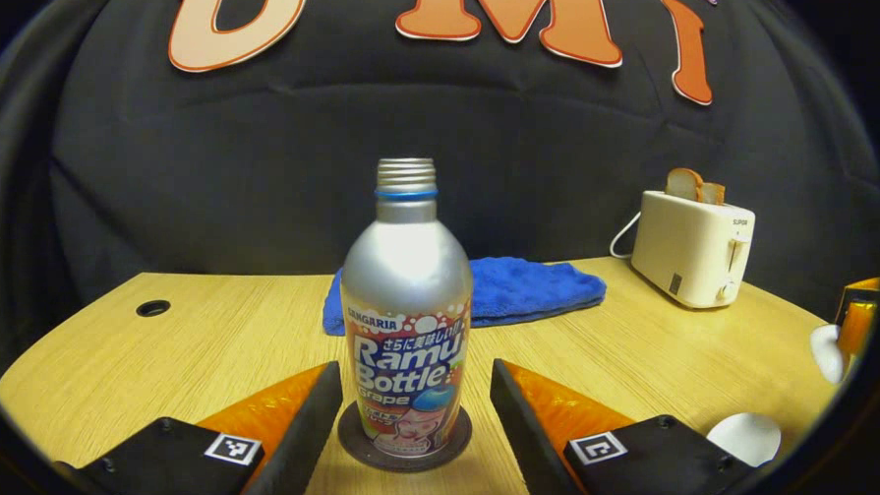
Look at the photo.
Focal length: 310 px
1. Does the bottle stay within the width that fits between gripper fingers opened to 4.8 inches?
Yes
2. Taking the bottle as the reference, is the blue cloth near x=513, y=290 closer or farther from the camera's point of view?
Farther
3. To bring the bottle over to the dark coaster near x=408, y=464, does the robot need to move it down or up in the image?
Down
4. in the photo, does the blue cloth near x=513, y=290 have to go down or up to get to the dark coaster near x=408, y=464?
Down
